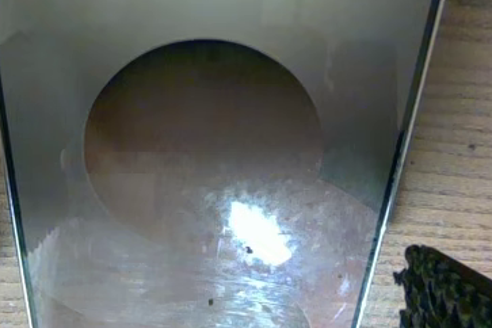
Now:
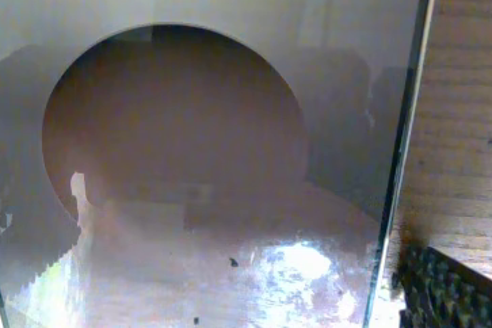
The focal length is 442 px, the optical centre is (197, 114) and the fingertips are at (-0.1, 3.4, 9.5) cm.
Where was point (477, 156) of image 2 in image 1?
[458, 159]
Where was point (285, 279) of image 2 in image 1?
[292, 265]
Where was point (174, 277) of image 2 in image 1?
[193, 262]
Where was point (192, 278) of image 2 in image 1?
[210, 263]
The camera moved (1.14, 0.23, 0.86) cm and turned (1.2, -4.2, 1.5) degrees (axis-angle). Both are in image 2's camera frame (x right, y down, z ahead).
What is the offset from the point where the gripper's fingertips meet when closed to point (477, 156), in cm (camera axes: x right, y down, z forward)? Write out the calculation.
Match in image 1: (458, 159)
Lens distortion: small
With the camera's turn undone = (458, 159) rotated by (-1.2, 4.2, -1.5) degrees = (506, 163)
Parallax in x = 506 - 477 = 29 px
Pixels from centre = 506 - 197 = 309 px
Depth = (focal length * move right - pixels from centre * move ahead) / parallax = (442 * 1.14 - 309 * 0.86) / 29 = (503.88 - 265.74) / 29 = 238.14 / 29 = 8.2 cm
Right of the camera = (x - centre x) * depth / focal length = (477 - 197) * 8.2 / 442 = 5.2 cm
Down from the camera = (y - centre y) * depth / focal length = (156 - 114) * 8.2 / 442 = 0.8 cm
Offset = (right, down, depth) - fingertips = (5.2, 0.8, 8.2) - (-0.1, 3.4, 9.5) = (5.3, -2.6, -1.3) cm
Is that point where the fingertips would close? no
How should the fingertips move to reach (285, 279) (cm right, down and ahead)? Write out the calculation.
Match in image 1: (292, 265)
Lens distortion: small
With the camera's turn undone = (292, 265) rotated by (-1.2, 4.2, -1.5) degrees = (332, 275)
Parallax in x = 332 - 285 = 47 px
Pixels from centre = 332 - 197 = 135 px
Depth = (focal length * move right - pixels from centre * move ahead) / parallax = (442 * 1.14 - 135 * 0.86) / 47 = (503.88 - 116.1) / 47 = 387.78 / 47 = 8.3 cm
Right of the camera = (x - centre x) * depth / focal length = (285 - 197) * 8.3 / 442 = 1.7 cm
Down from the camera = (y - centre y) * depth / focal length = (279 - 114) * 8.3 / 442 = 3.1 cm
Offset = (right, down, depth) - fingertips = (1.7, 3.1, 8.3) - (-0.1, 3.4, 9.5) = (1.8, -0.3, -1.2) cm
Is that point where the fingertips would close? yes
